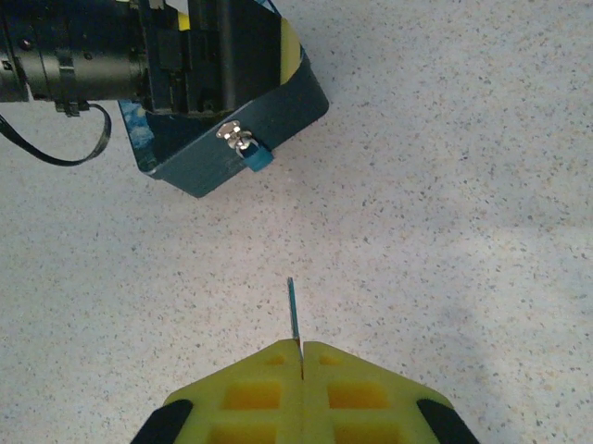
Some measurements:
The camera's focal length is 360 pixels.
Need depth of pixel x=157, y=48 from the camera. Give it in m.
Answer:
It's 0.179 m away.
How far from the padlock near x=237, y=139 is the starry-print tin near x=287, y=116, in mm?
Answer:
I get 49 mm.
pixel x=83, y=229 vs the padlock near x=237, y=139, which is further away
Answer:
The more distant is pixel x=83, y=229.
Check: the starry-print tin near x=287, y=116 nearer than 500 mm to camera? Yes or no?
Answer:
Yes
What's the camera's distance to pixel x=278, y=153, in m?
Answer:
About 0.357 m.
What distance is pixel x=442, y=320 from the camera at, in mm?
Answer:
Depth: 264 mm.
